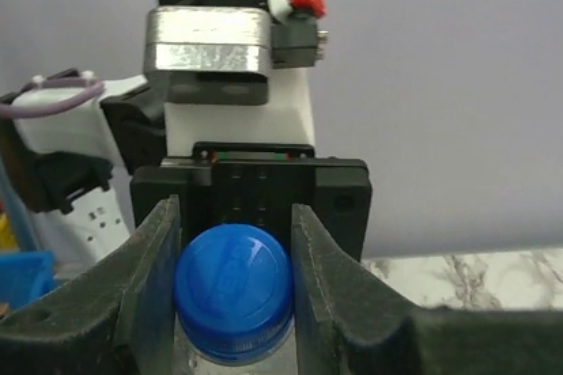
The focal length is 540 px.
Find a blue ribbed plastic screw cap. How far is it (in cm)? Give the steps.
Location: (234, 272)
Endpoints: (233, 224), (233, 363)
Size in the image = 363 - 224 = 139 px
True size ~ 3.1 cm
Depth = focal length * true size / size in the image = 540 * 3.1 / 139 = 12.0 cm
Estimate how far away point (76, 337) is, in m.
0.059
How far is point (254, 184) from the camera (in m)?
0.206
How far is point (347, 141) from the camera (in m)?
0.799
